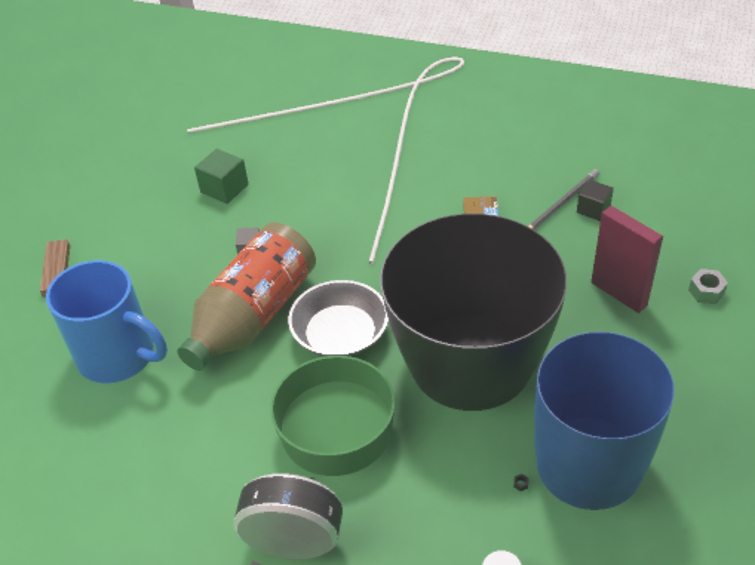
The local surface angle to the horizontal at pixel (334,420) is 0 degrees.
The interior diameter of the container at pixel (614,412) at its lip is 10.8 cm.
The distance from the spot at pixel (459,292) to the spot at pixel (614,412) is 20.0 cm.
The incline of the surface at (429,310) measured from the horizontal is 75 degrees.
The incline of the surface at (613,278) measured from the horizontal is 90 degrees.
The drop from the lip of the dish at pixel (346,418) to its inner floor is 3.1 cm.
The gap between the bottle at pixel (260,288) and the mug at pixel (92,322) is 0.9 cm.
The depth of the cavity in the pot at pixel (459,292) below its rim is 11.7 cm.
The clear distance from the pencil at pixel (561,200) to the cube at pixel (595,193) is 1.1 cm.
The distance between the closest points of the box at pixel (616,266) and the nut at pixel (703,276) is 5.0 cm.
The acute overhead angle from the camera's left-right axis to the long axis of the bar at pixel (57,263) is 84 degrees.
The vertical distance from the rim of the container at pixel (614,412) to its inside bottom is 11.3 cm.
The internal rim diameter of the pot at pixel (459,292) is 16.2 cm.
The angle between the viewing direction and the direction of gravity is 44 degrees.
